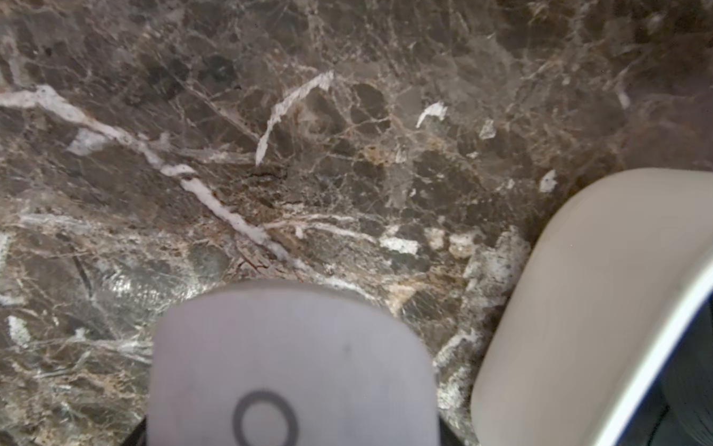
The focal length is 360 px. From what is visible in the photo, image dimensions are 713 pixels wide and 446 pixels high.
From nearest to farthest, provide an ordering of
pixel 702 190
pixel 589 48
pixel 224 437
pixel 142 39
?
pixel 224 437, pixel 142 39, pixel 702 190, pixel 589 48

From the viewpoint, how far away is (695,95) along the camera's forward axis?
0.176m

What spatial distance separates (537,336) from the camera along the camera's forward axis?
6.14 inches

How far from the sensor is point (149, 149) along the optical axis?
0.384ft

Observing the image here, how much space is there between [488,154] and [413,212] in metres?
0.037

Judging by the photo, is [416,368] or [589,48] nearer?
[416,368]

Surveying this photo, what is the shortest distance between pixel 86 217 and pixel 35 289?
0.116 ft

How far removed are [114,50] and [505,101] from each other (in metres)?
0.144

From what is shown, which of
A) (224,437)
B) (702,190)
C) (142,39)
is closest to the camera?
(224,437)

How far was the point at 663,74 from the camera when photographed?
0.169 meters

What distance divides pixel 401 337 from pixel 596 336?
0.089 metres

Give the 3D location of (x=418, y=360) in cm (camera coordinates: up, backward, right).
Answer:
(-2.6, -7.6, 1.2)

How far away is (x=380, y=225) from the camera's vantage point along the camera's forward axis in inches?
5.98

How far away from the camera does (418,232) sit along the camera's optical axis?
0.518ft

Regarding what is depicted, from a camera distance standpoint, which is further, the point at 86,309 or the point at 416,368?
the point at 86,309

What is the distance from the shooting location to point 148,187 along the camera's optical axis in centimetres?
12.0

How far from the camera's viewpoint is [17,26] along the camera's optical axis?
0.096 metres

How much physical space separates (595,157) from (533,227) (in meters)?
0.036

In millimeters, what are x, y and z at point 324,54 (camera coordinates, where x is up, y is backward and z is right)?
(56, -127, -12)

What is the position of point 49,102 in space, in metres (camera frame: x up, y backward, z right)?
(0.038, -0.104, -0.103)

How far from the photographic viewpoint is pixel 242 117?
4.88 inches

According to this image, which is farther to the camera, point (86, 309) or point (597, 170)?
point (597, 170)
